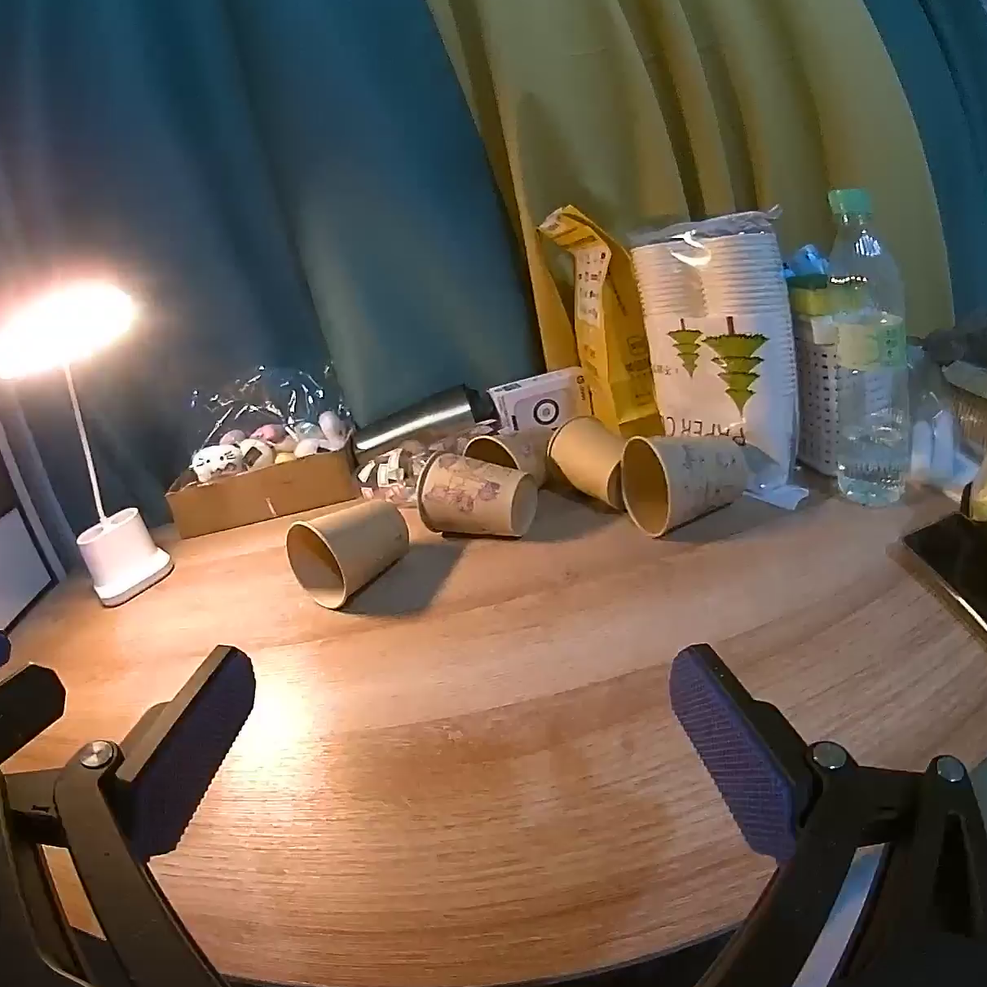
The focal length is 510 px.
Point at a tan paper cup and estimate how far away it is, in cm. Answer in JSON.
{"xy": [345, 550], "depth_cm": 36.3}
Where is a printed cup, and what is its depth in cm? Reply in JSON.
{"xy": [462, 495], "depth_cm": 40.7}
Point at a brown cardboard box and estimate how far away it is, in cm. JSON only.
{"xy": [317, 480], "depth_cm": 58.0}
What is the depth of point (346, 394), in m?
0.631
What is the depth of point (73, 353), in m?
0.394
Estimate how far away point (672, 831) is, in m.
0.162
